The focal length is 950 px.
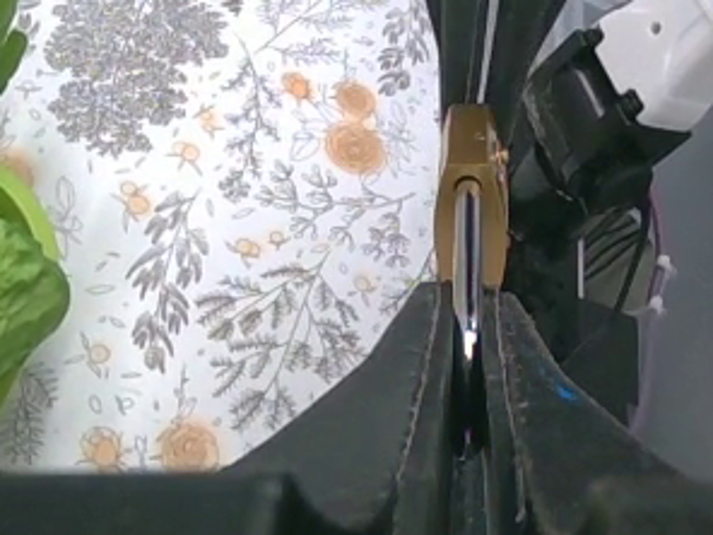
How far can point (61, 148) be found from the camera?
52.4cm

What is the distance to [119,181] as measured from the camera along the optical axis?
526 millimetres

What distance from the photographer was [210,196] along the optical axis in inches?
21.29

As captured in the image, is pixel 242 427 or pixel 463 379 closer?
pixel 463 379

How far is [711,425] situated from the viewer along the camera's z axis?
58.6 cm

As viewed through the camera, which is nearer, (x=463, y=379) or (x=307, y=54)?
(x=463, y=379)

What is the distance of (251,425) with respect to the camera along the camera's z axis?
1.583ft

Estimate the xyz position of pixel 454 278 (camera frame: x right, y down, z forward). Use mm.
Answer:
(15, 2, 142)

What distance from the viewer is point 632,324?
1.968 feet

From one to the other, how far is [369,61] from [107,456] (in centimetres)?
31.6

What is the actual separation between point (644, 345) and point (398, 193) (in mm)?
186

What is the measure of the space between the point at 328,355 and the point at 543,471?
1.441ft

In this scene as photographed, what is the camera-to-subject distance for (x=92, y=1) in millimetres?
581

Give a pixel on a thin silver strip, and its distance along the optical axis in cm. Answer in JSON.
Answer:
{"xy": [468, 271], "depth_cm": 14.1}

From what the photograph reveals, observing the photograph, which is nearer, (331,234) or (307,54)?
(331,234)

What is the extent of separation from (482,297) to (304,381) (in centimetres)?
37.4

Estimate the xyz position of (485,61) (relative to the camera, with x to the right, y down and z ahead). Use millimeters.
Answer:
(25, -41, 183)

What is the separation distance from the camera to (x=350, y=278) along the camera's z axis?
545mm
